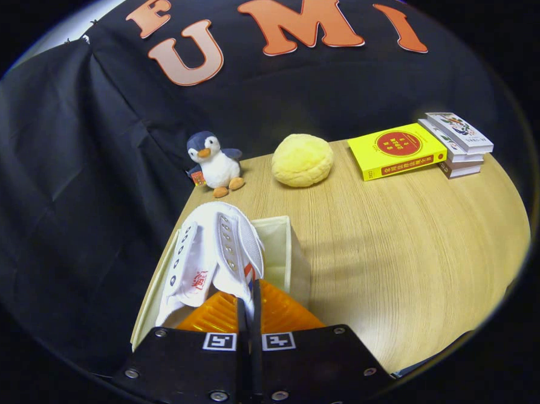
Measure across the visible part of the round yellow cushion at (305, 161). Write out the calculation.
Real size ≈ 15.3 cm
Edge pixels: (271, 161), (333, 161)
Size in pixels = 333 − 271 = 62 px
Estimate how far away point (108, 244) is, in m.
0.70
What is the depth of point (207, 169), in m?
0.58
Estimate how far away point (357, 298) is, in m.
0.25
